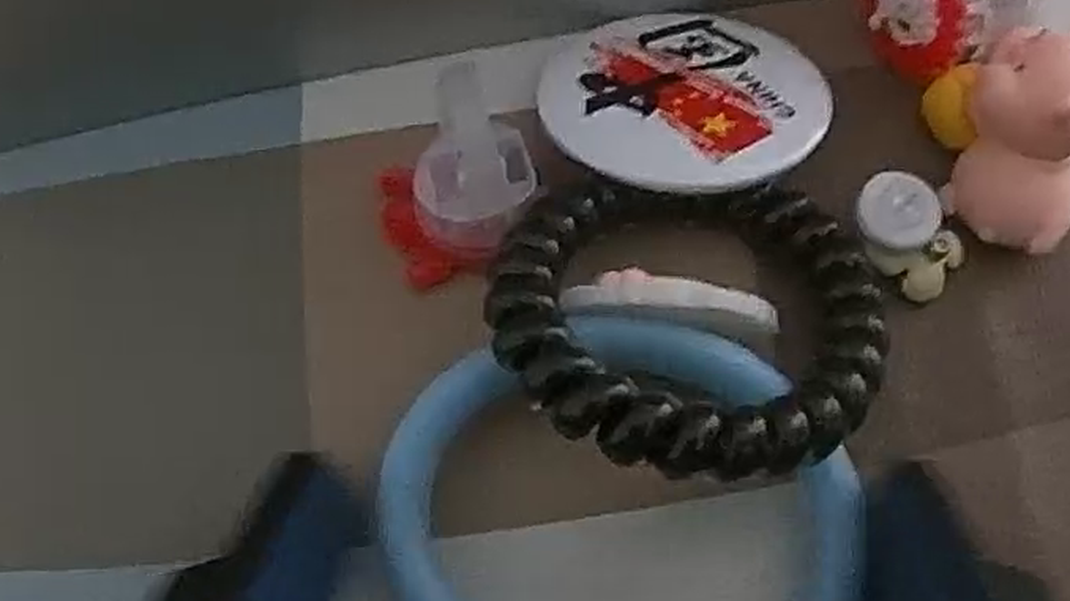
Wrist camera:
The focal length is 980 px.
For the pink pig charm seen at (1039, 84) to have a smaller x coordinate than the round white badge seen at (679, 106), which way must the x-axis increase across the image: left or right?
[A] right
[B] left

B

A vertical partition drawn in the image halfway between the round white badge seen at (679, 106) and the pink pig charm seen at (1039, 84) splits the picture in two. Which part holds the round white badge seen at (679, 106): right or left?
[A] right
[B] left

B

